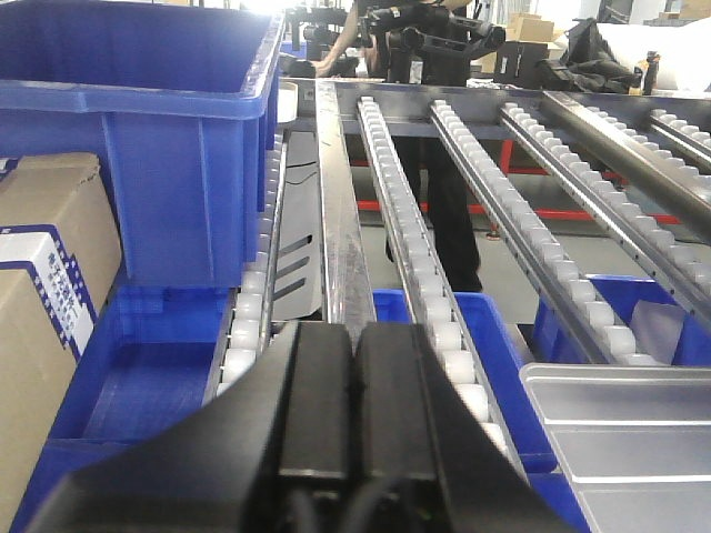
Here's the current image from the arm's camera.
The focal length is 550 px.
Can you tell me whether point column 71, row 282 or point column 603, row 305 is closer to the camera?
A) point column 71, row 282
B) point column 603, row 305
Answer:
A
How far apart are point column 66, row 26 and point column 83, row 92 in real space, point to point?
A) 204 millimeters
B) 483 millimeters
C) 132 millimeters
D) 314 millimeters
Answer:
B
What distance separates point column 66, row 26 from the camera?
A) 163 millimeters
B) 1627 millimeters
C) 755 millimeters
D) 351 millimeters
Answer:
C
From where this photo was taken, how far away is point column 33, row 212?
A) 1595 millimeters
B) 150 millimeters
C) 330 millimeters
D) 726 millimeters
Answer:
C
